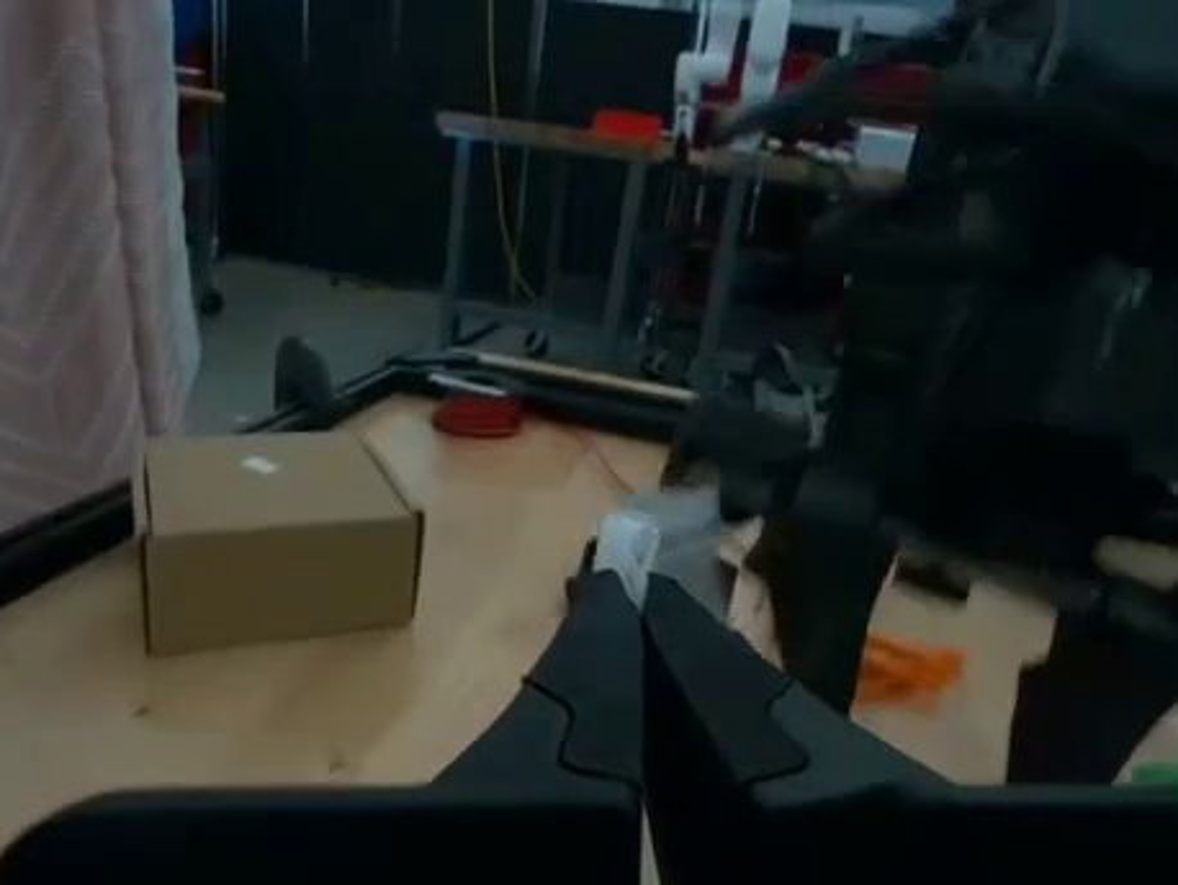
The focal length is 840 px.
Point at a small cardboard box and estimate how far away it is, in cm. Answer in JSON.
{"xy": [279, 518], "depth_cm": 31.3}
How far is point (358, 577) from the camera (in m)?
0.330
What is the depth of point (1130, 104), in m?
0.183
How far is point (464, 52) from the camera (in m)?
4.466
